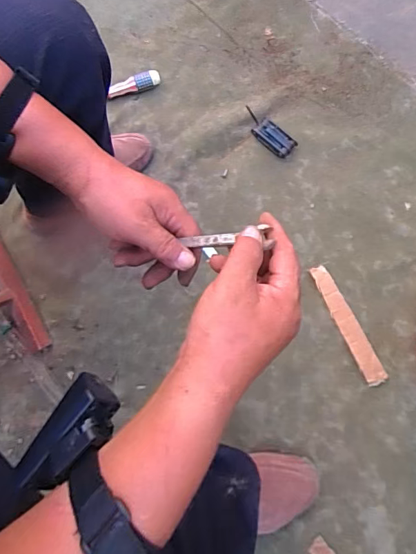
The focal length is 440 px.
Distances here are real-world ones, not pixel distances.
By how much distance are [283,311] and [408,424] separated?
58.6 centimetres

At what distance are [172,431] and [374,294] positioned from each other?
1.985ft

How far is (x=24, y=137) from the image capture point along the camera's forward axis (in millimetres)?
350

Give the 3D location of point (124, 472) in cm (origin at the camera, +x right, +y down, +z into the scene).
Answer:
(-4.8, 10.3, 30.5)

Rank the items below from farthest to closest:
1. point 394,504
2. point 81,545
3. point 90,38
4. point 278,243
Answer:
point 394,504 → point 90,38 → point 278,243 → point 81,545

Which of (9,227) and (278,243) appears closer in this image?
(278,243)

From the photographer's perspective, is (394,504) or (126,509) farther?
(394,504)

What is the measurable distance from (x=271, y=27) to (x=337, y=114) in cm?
24.3

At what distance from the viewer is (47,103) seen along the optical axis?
1.191ft

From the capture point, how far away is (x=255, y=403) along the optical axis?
0.79m

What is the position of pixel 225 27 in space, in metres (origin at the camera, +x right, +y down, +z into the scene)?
(0.038, -0.550, 0.841)

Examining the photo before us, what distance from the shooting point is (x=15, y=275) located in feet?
2.62

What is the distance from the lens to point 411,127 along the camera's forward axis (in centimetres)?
82.9

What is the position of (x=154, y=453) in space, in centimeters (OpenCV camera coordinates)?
(-3.0, 9.3, 30.4)

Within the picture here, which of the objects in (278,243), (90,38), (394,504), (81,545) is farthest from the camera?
(394,504)

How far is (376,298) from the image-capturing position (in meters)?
0.81

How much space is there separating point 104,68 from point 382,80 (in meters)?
0.66

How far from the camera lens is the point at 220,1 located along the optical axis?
0.84 meters

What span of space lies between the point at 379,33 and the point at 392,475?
2.679 ft

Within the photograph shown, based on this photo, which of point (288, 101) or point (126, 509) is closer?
point (126, 509)

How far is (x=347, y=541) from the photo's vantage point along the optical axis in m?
0.80

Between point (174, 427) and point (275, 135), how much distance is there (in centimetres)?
63.9

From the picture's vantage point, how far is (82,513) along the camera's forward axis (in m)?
0.30
